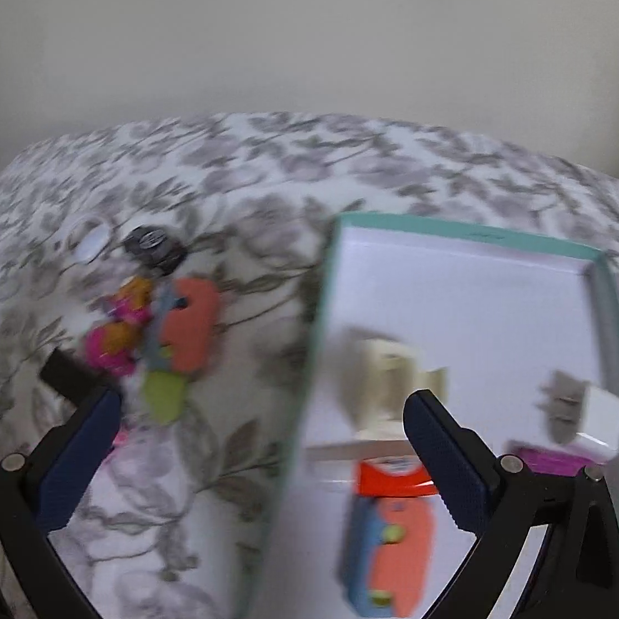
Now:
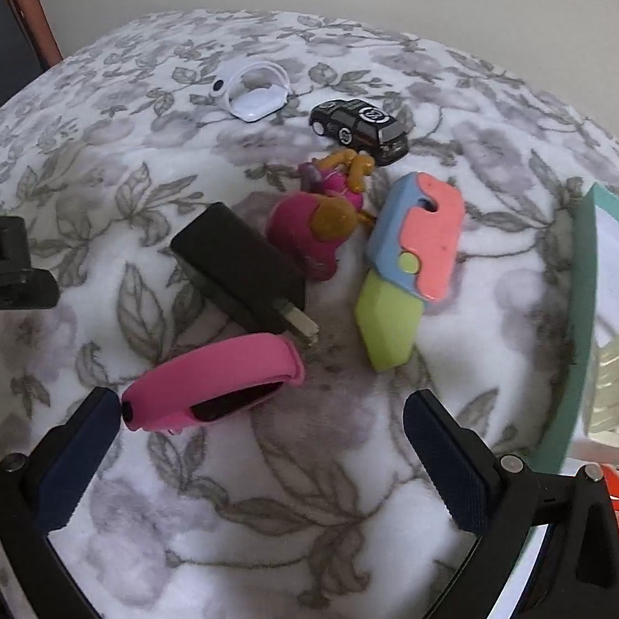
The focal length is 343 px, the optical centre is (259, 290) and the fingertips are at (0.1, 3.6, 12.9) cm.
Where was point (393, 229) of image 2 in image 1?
[156, 332]
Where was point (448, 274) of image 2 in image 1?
[202, 348]
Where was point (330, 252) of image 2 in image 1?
[125, 358]
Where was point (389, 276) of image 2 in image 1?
[155, 365]
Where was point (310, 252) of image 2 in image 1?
[110, 363]
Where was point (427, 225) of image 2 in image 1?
[180, 320]
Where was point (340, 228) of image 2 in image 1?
[118, 345]
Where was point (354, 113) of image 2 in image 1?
[139, 242]
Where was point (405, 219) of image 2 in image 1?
[165, 321]
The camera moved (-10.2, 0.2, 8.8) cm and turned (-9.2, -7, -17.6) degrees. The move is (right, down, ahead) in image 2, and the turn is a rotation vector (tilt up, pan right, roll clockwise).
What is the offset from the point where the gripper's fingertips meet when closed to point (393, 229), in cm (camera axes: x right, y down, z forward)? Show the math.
In image 1: (156, 332)
Lens distortion: too large to triangulate
Depth ~ 14.4 cm
Right of the camera ~ 6.0 cm
Down from the camera ~ -2.7 cm
From the fingertips = (right, down, depth) - fingertips = (6.0, -2.7, 14.4) - (0.1, 3.6, 12.9) = (5.9, -6.3, 1.5) cm
Between the fingers? no
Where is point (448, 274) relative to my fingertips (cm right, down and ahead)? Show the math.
In image 1: (202, 348)
Lens distortion: too large to triangulate
Depth ~ 13.7 cm
Right of the camera ~ 8.5 cm
Down from the camera ~ -0.7 cm
From the fingertips = (right, down, depth) - fingertips = (8.5, -0.7, 13.7) - (0.1, 3.6, 12.9) = (8.4, -4.3, 0.8) cm
Between the fingers? no
